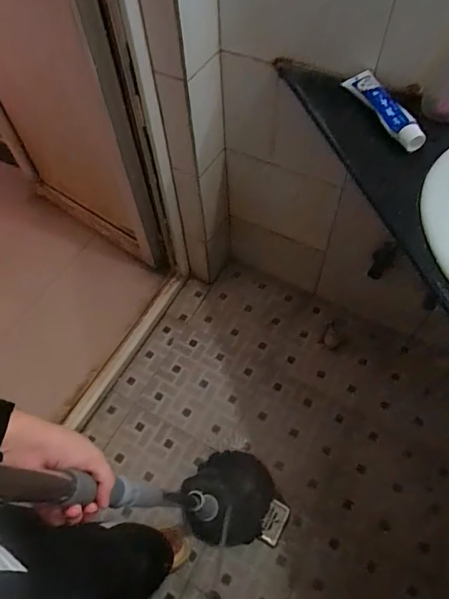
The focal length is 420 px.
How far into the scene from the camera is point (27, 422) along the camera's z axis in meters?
0.38

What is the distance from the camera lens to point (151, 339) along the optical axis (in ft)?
4.52

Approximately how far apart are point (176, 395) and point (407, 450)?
27.04 inches

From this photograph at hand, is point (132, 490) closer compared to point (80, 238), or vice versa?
point (132, 490)

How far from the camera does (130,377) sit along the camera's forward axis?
1316 mm

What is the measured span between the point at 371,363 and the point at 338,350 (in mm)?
106

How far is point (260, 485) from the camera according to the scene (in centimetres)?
113.7

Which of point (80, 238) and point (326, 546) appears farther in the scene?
point (80, 238)

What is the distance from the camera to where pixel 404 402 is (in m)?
1.25

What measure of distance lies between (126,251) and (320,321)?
0.73 m

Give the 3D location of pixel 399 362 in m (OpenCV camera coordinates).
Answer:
(0.533, 0.193, 1.282)

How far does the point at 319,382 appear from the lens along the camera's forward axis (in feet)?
4.27

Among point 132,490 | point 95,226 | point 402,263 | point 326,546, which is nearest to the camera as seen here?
point 132,490

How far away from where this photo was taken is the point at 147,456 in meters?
1.20

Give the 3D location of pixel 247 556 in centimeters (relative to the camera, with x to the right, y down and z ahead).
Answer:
(5.8, 65.5, 107.2)

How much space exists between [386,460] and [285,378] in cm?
36.0

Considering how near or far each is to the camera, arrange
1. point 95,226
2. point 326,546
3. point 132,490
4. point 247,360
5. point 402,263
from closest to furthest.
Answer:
point 132,490 → point 326,546 → point 402,263 → point 247,360 → point 95,226

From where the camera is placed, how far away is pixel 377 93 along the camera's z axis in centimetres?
71.4

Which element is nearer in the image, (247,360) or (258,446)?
(258,446)

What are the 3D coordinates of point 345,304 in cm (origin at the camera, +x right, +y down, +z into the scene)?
(39.0, 1.7, 135.8)

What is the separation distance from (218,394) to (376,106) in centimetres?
88.6

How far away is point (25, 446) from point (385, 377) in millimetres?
1133

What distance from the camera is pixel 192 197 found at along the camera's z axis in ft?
4.19
